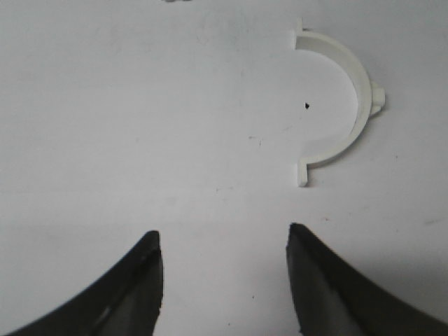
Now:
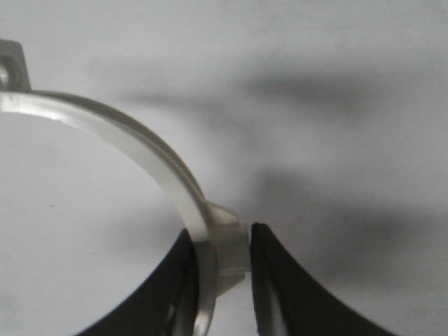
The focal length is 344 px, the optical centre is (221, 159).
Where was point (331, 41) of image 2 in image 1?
[143, 53]
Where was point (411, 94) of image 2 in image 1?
[180, 79]
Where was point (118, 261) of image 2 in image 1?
[11, 155]
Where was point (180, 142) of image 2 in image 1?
[60, 95]
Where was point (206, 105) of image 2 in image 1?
[77, 78]
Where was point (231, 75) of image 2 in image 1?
[92, 65]
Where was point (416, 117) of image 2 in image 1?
[182, 90]
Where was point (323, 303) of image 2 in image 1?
on the gripper
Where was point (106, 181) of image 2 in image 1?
[18, 112]
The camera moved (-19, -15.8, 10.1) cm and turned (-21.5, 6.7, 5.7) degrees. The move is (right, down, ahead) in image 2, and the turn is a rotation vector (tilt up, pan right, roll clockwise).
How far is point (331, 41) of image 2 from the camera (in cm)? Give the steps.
Same point in image 1: (143, 53)
Lens distortion: small
Without the rotation = (143, 53) rotated by (21.5, -6.7, -5.7) degrees = (55, -111)
Disparity in x = 55 − 331 = -276 px
Pixels from centre = 55 − 221 = -166 px
Depth = (focal length × move right − pixels from centre × move ahead) / disparity = (344 × (-19) − (-166) × 10.1) / (-276) = (-6536 − (-1676.6)) / (-276) = -4859.4 / (-276) = 17.6 cm
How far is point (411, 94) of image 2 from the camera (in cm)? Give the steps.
Same point in image 1: (180, 79)
Lens distortion: small
Without the rotation = (180, 79) rotated by (21.5, -6.7, -5.7) degrees = (110, -74)
Disparity in x = 110 − 411 = -301 px
Pixels from centre = 110 − 221 = -111 px
Depth = (focal length × move right − pixels from centre × move ahead) / disparity = (344 × (-19) − (-111) × 10.1) / (-301) = (-6536 − (-1121.1)) / (-301) = -5414.9 / (-301) = 18.0 cm
